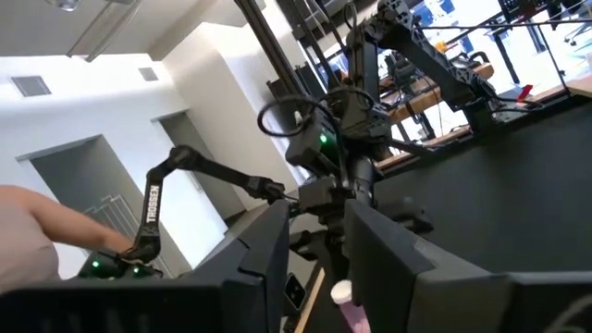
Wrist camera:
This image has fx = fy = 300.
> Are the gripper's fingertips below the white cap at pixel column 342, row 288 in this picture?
no
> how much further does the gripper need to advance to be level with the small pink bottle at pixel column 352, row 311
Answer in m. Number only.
0.155
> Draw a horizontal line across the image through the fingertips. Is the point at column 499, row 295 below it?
yes
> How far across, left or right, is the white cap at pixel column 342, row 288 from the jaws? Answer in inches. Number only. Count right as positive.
1.7
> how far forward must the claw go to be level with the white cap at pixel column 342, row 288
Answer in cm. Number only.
16.8
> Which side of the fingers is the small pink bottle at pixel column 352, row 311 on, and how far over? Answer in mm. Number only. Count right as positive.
53
